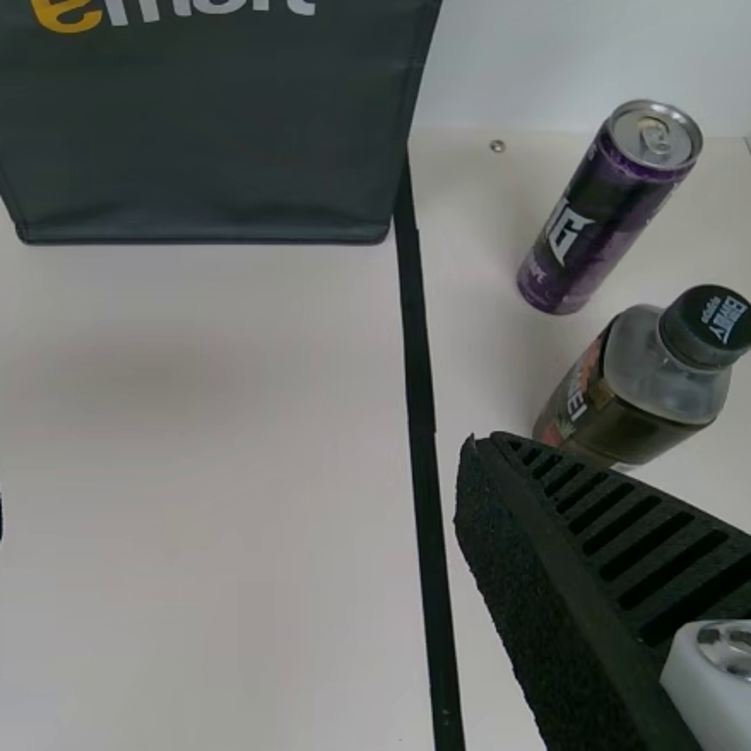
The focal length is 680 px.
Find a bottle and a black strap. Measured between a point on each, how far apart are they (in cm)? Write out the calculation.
Bottle: at (649, 384), depth ≈ 34.7 cm
Black strap: at (414, 317), depth ≈ 50.9 cm
Gap in the image plane ≈ 10.5 cm
Depth gap = 50.9 - 34.7 = 16.2 cm
Straight-line distance = √(gap in the image plane² + depth gap²) = √(10.5² + 16.2²) = 19.3 cm
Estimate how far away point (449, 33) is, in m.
0.513
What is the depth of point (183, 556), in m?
0.431
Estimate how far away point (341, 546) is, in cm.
43.5
